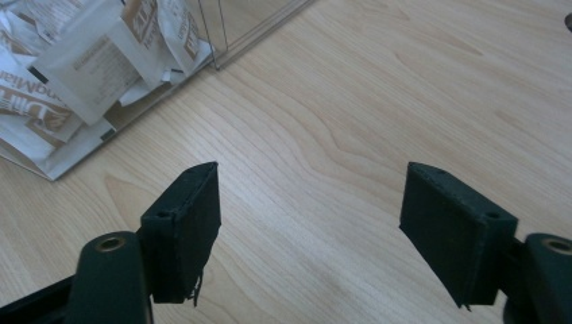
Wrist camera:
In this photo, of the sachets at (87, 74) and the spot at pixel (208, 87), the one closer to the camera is the sachets at (87, 74).
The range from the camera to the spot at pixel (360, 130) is 214 millimetres.
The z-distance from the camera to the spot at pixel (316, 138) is 210 millimetres.
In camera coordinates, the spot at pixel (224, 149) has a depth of 206 millimetres.
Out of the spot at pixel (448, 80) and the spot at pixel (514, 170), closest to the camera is the spot at pixel (514, 170).
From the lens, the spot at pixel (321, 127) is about 215 millimetres away.
